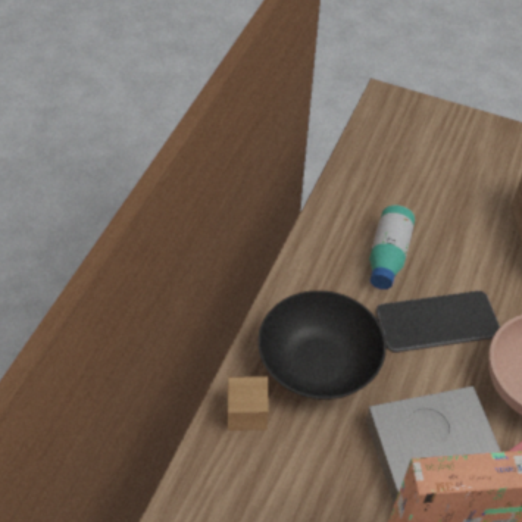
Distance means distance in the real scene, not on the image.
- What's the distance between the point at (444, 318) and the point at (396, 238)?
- 12.0 centimetres.
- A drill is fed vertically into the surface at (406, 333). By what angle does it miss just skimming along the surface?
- 90 degrees.
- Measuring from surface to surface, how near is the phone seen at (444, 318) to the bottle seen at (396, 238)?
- 1.8 centimetres.
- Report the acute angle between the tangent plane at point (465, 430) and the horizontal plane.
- 0 degrees.
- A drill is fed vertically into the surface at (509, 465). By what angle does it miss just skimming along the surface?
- 90 degrees.
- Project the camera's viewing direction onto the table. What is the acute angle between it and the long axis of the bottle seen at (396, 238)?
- 14 degrees.
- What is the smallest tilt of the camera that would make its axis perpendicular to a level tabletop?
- 38 degrees.
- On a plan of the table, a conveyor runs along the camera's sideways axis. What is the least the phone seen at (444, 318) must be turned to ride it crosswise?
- 77 degrees.
